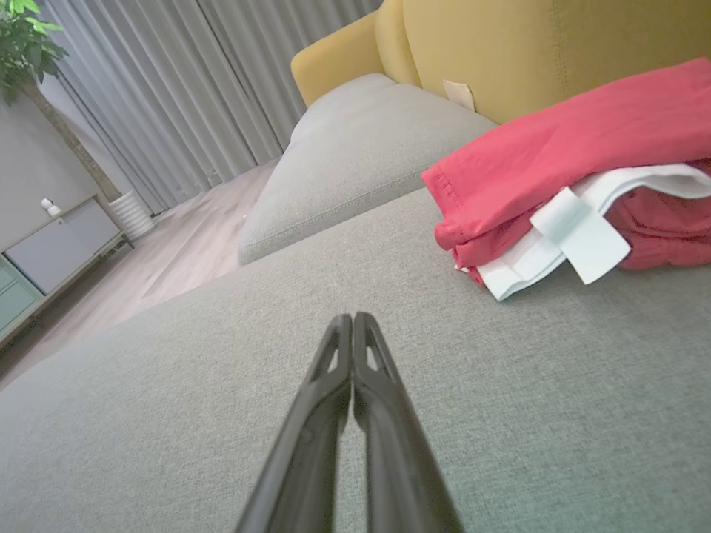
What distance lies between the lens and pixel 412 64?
1551 millimetres

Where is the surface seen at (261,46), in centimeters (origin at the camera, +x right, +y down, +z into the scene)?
(-83.5, -195.6, 335.4)

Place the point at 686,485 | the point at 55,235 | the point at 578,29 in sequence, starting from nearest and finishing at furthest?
the point at 686,485
the point at 578,29
the point at 55,235

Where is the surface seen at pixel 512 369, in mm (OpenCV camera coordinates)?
(79, 52, 182)

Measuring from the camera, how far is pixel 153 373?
31.7cm

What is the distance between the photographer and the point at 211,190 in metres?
3.828

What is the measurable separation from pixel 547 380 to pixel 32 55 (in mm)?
3754

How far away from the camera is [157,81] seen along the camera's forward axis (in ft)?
11.276

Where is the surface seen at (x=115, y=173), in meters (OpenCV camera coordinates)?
(-2.387, -0.924, 3.616)

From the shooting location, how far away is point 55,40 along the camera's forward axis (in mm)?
3234

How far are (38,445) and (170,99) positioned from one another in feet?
12.892

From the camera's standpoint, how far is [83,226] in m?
2.570

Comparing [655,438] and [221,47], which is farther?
[221,47]

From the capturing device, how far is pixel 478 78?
0.778 metres

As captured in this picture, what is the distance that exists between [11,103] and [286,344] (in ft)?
12.483

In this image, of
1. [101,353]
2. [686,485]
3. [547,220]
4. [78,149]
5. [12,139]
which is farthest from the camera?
[78,149]

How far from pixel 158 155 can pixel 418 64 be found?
3.257 meters

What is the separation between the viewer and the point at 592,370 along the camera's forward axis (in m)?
0.167

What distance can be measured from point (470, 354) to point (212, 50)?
3951mm

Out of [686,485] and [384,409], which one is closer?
[384,409]

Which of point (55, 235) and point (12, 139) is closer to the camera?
point (55, 235)

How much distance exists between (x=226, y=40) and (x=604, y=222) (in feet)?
12.854

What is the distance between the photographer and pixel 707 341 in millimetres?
157
